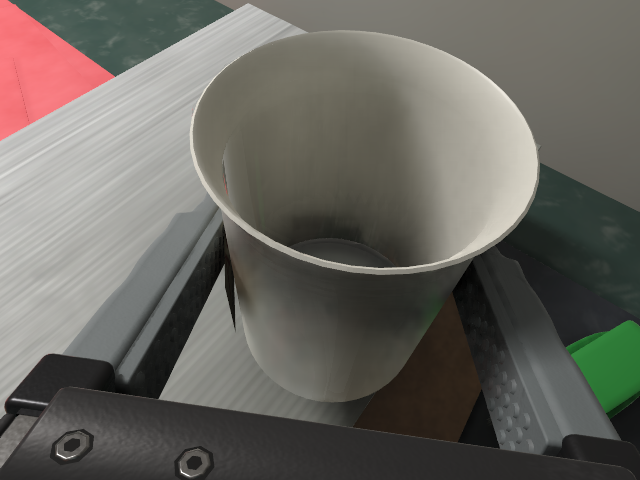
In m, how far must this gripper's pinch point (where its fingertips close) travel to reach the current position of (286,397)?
0.10

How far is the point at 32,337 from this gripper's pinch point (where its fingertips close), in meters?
0.17

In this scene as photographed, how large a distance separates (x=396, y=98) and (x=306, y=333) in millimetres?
75

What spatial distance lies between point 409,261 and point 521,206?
9.0 centimetres

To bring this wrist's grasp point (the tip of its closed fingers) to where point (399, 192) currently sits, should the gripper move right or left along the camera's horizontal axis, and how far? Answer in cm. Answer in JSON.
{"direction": "right", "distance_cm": 1.9}

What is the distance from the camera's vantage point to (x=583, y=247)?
16.33 inches

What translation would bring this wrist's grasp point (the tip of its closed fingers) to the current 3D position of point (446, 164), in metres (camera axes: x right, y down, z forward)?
(0.029, -0.011, -0.030)

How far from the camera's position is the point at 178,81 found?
34.0 centimetres

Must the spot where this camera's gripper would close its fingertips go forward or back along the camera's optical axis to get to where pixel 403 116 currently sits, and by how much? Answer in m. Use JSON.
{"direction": "back", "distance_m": 0.029}

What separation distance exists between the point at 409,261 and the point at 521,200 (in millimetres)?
88

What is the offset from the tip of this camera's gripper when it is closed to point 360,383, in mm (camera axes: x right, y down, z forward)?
(4, 61, -18)

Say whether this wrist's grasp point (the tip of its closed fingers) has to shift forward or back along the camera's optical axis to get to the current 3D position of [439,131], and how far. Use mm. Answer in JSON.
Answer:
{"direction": "back", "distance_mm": 34}

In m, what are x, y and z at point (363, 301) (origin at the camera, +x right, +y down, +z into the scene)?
(0.010, 0.014, 0.098)

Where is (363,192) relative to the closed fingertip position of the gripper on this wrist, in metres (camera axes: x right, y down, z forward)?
(0.007, -0.006, 0.005)

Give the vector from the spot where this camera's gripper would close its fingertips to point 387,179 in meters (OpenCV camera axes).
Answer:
(0.015, -0.010, -0.005)

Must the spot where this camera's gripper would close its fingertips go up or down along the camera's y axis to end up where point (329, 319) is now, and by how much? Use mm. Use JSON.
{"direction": "down", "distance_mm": 32}

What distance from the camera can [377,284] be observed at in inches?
3.62

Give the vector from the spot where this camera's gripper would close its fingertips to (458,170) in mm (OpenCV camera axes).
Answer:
(32, -8, -35)

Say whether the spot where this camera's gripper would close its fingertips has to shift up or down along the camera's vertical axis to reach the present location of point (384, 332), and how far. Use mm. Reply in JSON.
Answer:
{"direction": "down", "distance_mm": 36}

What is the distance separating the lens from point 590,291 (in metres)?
0.37
